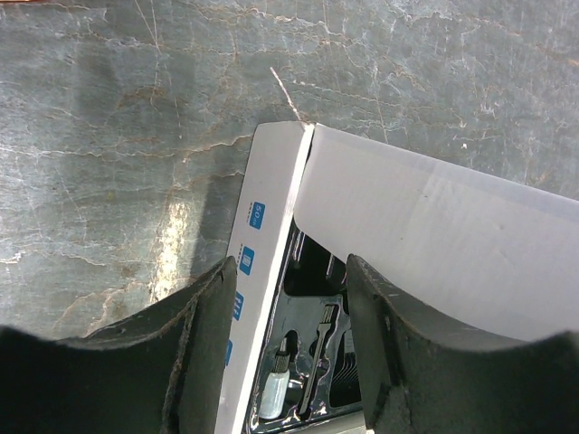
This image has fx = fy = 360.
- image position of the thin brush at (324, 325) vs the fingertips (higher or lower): Lower
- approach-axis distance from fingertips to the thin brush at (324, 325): 0.017 m
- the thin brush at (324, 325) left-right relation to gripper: Right
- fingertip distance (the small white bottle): 0.112 m
